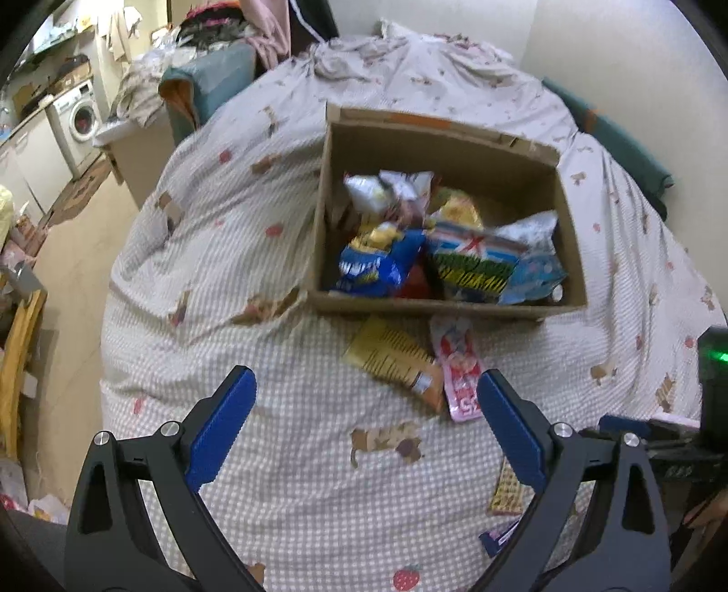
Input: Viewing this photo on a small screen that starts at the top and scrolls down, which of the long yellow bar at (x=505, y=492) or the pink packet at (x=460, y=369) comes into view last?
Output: The long yellow bar
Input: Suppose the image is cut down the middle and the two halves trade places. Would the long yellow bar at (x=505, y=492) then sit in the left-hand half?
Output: Yes
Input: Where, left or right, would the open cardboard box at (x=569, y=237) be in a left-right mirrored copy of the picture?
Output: Left
